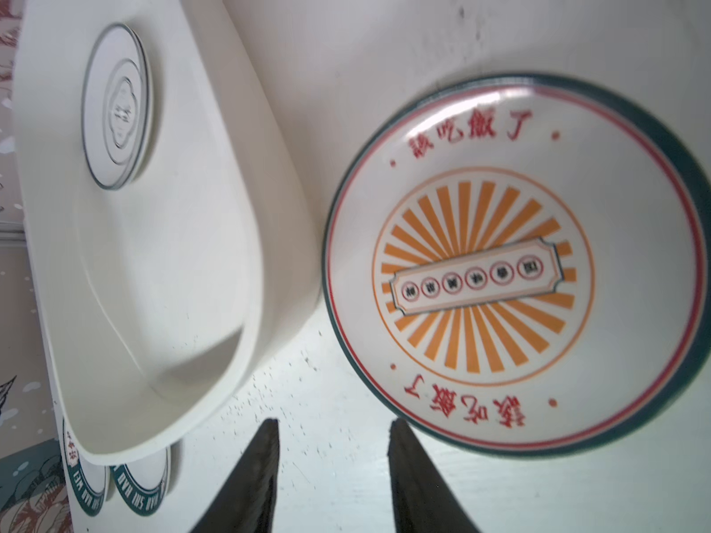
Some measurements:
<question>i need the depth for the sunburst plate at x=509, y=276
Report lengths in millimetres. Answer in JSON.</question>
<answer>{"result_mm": 165}</answer>
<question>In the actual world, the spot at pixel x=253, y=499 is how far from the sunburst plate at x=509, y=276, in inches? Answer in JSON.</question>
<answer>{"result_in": 5.9}</answer>
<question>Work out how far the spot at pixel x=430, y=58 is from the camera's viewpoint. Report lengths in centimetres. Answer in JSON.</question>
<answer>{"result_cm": 18.0}</answer>
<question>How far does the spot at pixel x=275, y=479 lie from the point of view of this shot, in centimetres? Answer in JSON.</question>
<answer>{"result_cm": 9.1}</answer>
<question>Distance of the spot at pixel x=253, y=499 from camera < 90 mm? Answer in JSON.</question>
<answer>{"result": true}</answer>
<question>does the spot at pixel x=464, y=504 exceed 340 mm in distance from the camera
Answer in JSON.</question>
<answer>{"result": false}</answer>
